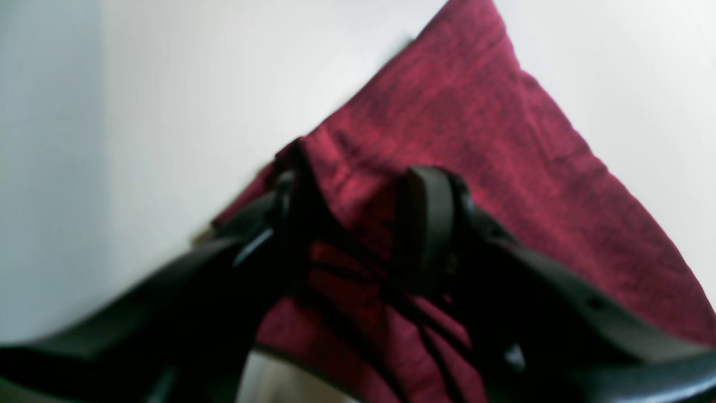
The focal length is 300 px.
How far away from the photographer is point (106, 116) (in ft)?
0.341

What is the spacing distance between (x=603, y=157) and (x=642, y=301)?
3.27 inches

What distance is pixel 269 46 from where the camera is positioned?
0.408 ft

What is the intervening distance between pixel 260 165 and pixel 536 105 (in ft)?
0.476

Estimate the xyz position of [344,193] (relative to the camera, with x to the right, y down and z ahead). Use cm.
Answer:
(-0.8, -0.4, 11.8)

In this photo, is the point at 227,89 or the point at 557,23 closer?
the point at 227,89

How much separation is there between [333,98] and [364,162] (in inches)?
1.22

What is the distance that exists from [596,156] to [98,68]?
23.6 cm

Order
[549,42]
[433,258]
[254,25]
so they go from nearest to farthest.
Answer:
[433,258]
[254,25]
[549,42]

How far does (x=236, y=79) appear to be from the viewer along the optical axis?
0.119 meters

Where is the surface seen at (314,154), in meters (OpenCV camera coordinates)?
(-0.019, -0.020, 0.118)

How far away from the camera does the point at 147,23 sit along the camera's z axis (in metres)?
0.112

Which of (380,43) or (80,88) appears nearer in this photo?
(80,88)

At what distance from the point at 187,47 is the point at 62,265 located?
8.6cm

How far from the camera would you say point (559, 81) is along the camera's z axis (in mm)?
174

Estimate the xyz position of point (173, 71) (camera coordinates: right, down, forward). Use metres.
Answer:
(-0.071, -0.050, 0.112)

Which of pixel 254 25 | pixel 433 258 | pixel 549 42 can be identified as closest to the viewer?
pixel 433 258

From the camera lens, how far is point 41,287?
0.092 meters

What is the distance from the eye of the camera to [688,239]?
18.7 cm

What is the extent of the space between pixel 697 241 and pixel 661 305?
0.198ft

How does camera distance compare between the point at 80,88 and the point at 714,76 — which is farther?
the point at 714,76

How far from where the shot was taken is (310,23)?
0.131 m

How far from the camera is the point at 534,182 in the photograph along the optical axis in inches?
6.24
